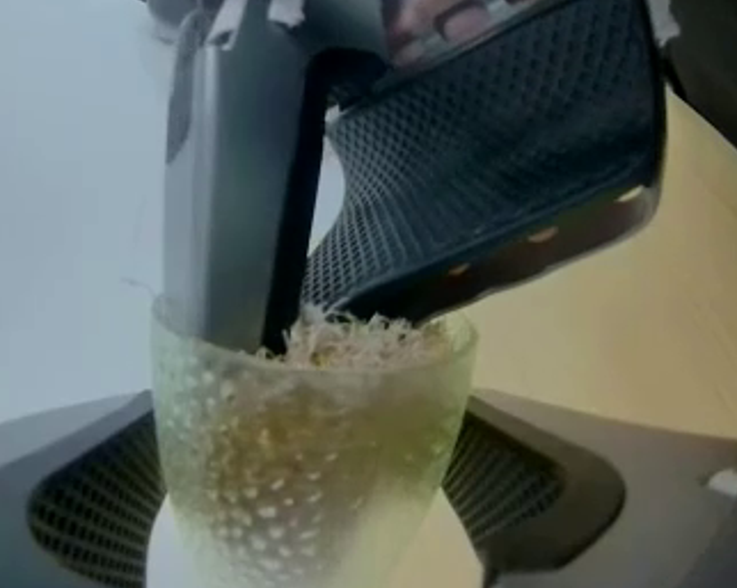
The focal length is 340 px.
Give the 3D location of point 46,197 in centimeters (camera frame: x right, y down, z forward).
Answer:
(-47.8, -12.5, 36.3)

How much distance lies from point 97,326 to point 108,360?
50 millimetres

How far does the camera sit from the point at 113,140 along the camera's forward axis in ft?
1.587

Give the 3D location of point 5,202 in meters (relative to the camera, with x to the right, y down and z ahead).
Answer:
(-0.508, -0.106, 0.310)

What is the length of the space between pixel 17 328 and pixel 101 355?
4.54 inches

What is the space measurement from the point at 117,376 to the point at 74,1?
0.985 m

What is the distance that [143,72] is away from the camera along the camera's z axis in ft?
1.959

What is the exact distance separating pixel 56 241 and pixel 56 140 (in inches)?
8.07

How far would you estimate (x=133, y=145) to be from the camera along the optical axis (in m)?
0.517

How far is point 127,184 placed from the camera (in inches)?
19.01

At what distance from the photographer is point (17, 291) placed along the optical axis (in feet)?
0.998

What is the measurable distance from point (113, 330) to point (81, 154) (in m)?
0.323

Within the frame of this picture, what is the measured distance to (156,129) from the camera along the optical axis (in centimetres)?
57.6

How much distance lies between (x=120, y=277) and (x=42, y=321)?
13.1 cm

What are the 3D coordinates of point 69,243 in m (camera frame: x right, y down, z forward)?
(-0.426, -0.056, 0.378)

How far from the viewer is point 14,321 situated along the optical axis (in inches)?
11.58

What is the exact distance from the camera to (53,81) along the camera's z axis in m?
0.407

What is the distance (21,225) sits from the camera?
0.325m
